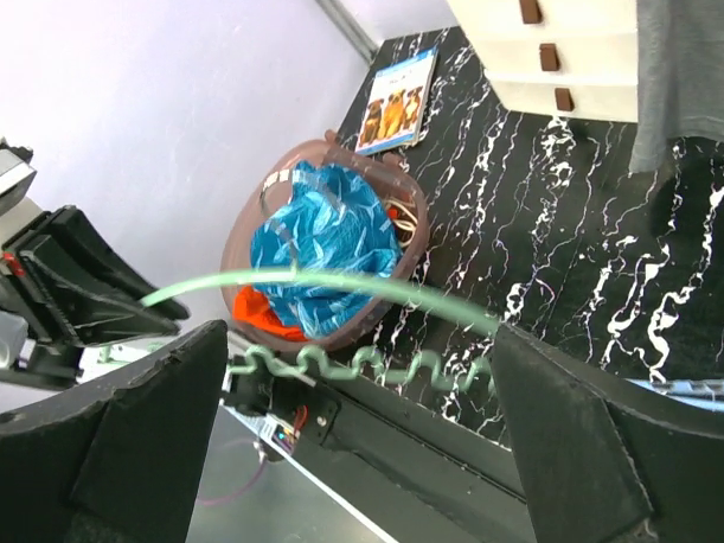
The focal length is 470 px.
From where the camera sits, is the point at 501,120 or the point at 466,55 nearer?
the point at 501,120

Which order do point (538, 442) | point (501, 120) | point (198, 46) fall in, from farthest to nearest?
point (198, 46), point (501, 120), point (538, 442)

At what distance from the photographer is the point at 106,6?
737mm

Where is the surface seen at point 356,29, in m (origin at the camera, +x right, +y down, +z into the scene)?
(-0.013, -0.554, 1.056)

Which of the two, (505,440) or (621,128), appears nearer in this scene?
(505,440)

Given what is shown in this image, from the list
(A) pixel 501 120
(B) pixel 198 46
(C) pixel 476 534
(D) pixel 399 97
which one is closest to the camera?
(C) pixel 476 534

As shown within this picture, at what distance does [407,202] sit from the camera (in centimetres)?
76.2

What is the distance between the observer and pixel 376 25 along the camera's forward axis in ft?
3.42

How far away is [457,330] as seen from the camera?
25.56 inches

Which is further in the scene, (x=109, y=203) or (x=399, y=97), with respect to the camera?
(x=399, y=97)

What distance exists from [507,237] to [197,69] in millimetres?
639

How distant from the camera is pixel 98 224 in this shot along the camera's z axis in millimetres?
798

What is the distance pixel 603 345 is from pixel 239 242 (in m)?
0.64

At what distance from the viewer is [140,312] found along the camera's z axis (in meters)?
0.36

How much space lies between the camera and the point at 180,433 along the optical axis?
0.362ft

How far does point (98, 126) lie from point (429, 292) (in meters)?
0.61

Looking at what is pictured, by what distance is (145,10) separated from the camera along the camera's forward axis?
777 millimetres

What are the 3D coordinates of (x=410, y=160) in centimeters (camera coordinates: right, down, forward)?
(8.9, -20.3, 85.1)

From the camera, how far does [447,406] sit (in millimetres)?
613

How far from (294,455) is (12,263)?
1.707ft

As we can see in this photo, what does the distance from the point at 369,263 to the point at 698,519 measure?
63.7 cm

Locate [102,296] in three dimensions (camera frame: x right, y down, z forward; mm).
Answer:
(-197, 19, 349)

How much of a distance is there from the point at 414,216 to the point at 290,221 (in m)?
0.20
